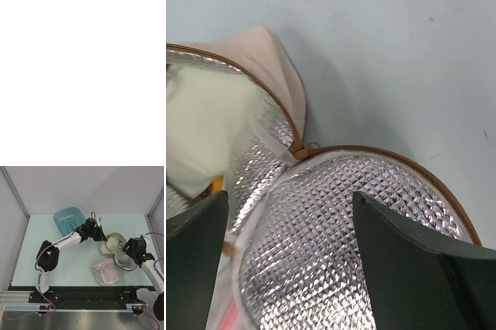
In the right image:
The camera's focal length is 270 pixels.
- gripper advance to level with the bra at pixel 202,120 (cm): 11.0
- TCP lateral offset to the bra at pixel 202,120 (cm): 8.2 to the left
